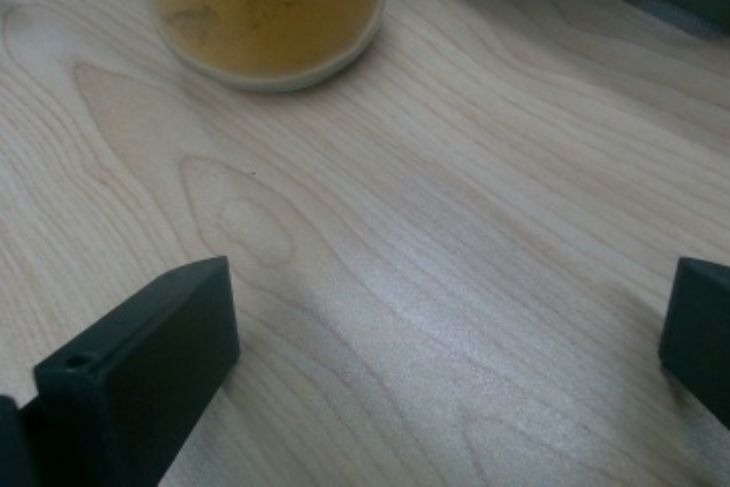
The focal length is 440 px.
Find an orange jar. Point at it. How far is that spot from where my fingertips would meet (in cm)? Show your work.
Where the fingertips would meet: at (443, 269), depth ≈ 11.2 cm
Orange jar: at (264, 45), depth ≈ 10.1 cm
Ahead = object depth - fingertip depth = 10.1 - 11.2 = -1.1 cm
Right of the fingertips ≈ -4.2 cm
Down from the fingertips ≈ -5.2 cm
Total distance = √(ahead² + right² + down²) = √((-1.1)² + (-4.2)² + (-5.2)²) = 6.8 cm
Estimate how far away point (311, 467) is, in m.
0.077
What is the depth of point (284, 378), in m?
0.084
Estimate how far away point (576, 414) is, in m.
0.080
